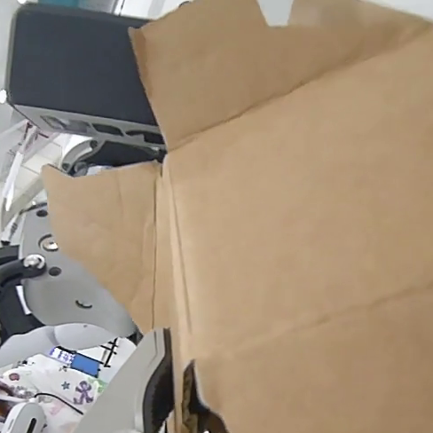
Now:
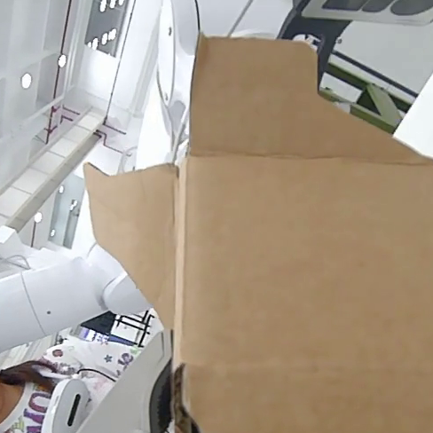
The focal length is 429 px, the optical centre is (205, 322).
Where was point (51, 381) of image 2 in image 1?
[6, 405]
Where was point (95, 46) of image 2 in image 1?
hidden
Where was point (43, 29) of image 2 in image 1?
hidden
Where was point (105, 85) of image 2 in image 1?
hidden
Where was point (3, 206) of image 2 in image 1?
out of view
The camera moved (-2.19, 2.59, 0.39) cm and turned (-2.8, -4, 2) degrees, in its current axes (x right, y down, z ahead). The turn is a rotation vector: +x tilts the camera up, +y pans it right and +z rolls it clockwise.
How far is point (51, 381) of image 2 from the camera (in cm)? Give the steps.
Same point in image 1: (6, 405)
Lens distortion: small
Corrected for the turn = (6, 405) rotated by (2.8, 4, -2) degrees = (45, 387)
Parallax in x = 45 - 51 = -6 px, too small to triangulate
Estimated depth ≈ 98.2 cm
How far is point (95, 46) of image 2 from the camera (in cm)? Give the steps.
Same point in image 1: hidden, so can't triangulate
Estimated depth ≈ 626.8 cm
